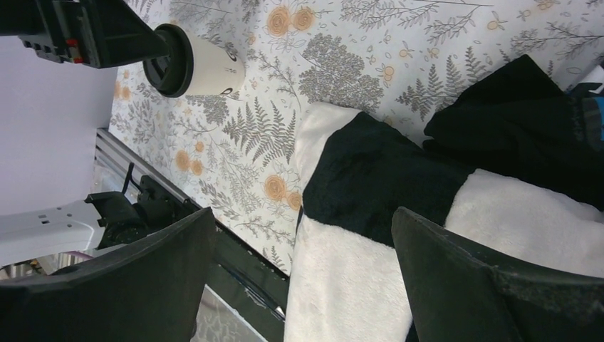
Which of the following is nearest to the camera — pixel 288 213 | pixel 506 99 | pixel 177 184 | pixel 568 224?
pixel 568 224

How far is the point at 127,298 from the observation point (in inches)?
3.00

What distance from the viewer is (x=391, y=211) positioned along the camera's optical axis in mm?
244

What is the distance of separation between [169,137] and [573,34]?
593 mm

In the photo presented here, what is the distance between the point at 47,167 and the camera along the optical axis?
0.676 m

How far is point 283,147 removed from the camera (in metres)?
0.453

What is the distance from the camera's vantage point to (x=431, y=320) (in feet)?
0.337

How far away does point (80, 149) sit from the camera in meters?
0.717

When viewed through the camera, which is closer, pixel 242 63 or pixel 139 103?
pixel 242 63

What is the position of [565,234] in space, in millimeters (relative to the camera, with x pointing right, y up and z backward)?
(158, -36, -185)

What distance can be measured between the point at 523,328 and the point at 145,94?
68.6 cm

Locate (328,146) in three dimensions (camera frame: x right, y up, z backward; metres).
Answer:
(0.025, 0.030, -0.329)

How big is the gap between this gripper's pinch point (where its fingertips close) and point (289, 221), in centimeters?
31.8

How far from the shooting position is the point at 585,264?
0.174 m

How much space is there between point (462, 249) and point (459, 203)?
14.8cm

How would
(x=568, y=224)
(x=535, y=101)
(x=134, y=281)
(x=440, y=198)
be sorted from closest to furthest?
(x=134, y=281)
(x=568, y=224)
(x=440, y=198)
(x=535, y=101)

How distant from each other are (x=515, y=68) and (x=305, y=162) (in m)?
0.226

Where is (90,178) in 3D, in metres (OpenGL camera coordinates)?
(-0.539, -0.010, -0.769)

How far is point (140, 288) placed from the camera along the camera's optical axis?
82 mm

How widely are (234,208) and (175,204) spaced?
0.146 m

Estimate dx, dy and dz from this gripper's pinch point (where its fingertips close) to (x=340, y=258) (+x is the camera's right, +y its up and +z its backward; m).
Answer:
(0.030, -0.052, -0.106)

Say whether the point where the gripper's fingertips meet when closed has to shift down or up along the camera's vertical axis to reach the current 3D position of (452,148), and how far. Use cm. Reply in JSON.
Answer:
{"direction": "up", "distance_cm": 4.2}

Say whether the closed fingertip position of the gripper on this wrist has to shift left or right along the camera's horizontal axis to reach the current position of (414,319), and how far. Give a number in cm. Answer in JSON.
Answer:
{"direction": "right", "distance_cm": 4.4}

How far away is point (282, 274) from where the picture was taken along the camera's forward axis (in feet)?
1.586

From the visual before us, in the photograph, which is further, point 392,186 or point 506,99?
point 506,99

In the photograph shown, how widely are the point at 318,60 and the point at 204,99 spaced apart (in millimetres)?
224

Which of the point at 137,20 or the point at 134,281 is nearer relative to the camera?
the point at 134,281
